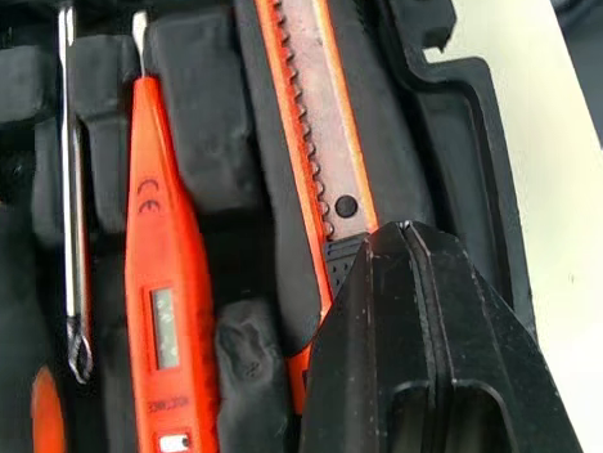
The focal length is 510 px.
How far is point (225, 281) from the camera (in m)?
0.122
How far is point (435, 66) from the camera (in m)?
0.110
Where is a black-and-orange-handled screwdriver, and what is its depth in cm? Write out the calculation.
Pixel: (171, 322)
Edge pixels: (125, 269), (206, 265)
Size in the image = √((206 - 125)² + (269 - 265)²) = 81 px
Real size ≈ 1.7 cm
Depth = focal length · real size / size in the image = 510 · 1.7 / 81 = 10.7 cm
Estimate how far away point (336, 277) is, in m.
0.108
